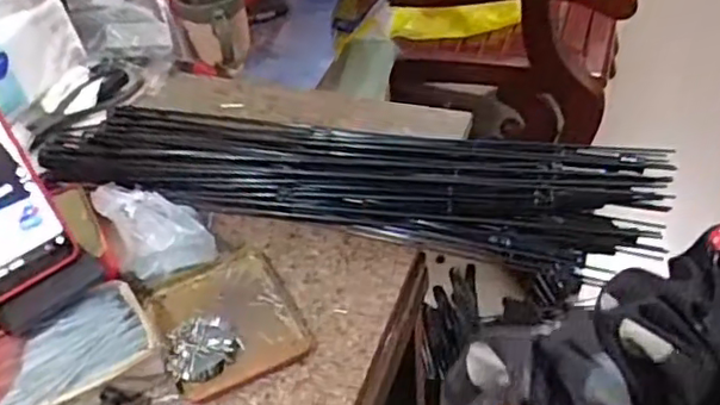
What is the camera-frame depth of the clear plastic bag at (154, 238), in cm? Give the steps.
Edges: (91, 193), (216, 256)
True size parallel to the image plane ≈ 11.7 cm
Size in pixels = √((216 - 91)² + (256 - 193)²) = 140 px
Focal length ≈ 740 px
Distance = focal length · true size / size in pixels = 740 · 11.7 / 140 = 61.8 cm
